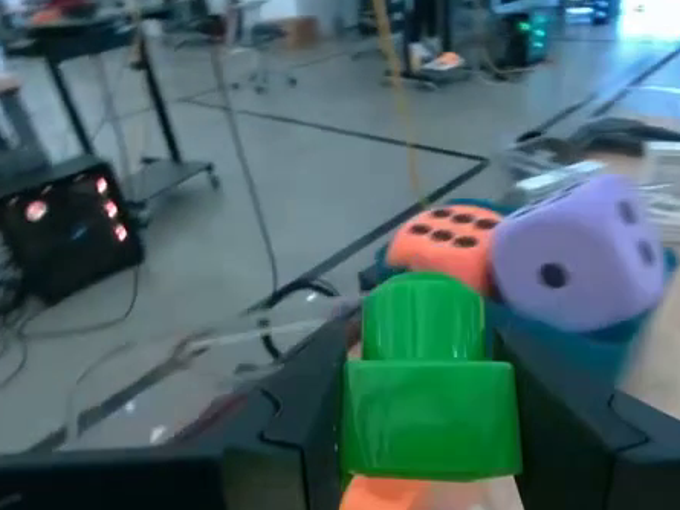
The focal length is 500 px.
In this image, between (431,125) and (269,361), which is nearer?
(269,361)

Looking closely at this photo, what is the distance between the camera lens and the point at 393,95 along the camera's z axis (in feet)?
14.432

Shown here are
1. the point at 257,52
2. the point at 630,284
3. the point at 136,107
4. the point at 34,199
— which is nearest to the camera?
the point at 630,284

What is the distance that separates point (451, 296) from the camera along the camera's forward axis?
0.324 ft

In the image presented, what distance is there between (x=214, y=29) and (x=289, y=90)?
3.698 ft

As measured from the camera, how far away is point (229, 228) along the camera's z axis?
2.642 metres

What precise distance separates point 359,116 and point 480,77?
138.3cm

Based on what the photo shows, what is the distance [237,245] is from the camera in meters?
2.464

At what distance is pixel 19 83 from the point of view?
2333 mm

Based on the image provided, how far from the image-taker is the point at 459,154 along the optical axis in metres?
3.038

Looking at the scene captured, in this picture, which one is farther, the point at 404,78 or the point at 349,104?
the point at 404,78

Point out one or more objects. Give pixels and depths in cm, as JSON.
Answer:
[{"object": "green brick", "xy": [427, 391], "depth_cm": 8.3}, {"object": "orange die", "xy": [445, 240], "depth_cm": 35.8}, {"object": "purple die", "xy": [576, 261], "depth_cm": 27.4}]

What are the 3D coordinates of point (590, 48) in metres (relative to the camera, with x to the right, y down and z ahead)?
(2.570, -2.123, 4.895)

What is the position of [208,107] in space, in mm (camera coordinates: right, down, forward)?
(-1237, -1397, 4794)

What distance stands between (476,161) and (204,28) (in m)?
3.686

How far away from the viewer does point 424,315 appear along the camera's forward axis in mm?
97

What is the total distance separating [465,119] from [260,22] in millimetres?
3229

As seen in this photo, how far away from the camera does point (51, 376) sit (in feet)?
6.040
